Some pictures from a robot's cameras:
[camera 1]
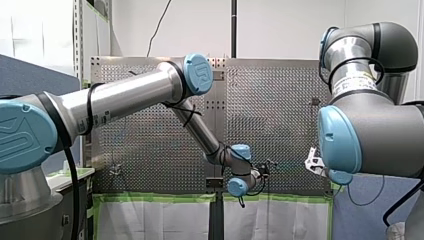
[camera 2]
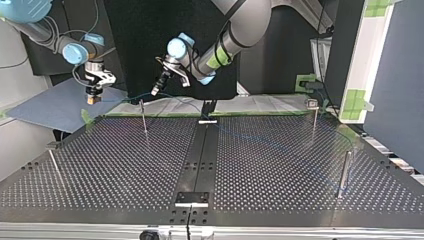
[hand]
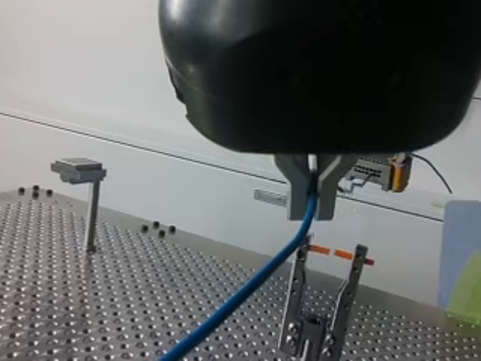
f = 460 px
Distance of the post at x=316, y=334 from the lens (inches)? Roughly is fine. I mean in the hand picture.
9
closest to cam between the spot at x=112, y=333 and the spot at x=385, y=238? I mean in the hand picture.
spot at x=112, y=333
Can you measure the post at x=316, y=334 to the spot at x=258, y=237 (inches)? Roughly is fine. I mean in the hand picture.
37
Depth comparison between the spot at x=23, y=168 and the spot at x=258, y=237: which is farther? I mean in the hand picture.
spot at x=23, y=168
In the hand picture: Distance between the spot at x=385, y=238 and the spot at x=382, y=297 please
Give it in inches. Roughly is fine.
19
